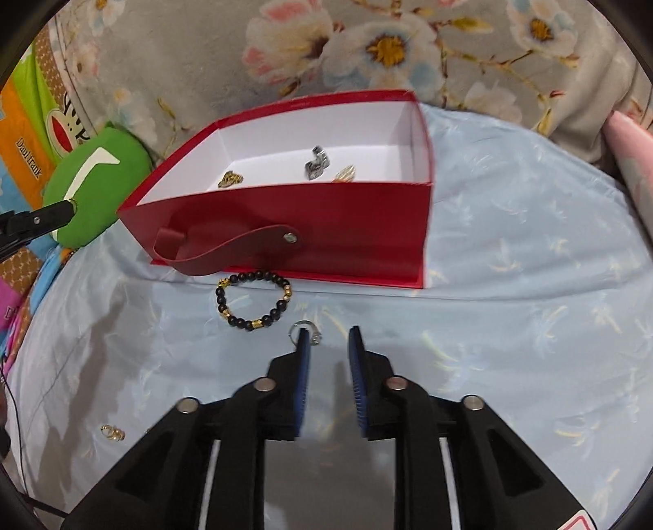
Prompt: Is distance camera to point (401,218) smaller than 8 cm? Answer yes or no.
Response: No

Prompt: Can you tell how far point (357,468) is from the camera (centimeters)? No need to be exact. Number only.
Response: 11

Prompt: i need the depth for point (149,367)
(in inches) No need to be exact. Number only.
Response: 7

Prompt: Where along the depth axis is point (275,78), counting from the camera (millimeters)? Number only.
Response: 364

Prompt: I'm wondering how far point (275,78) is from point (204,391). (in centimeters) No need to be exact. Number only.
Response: 50

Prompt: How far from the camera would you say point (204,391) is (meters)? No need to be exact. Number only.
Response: 0.15

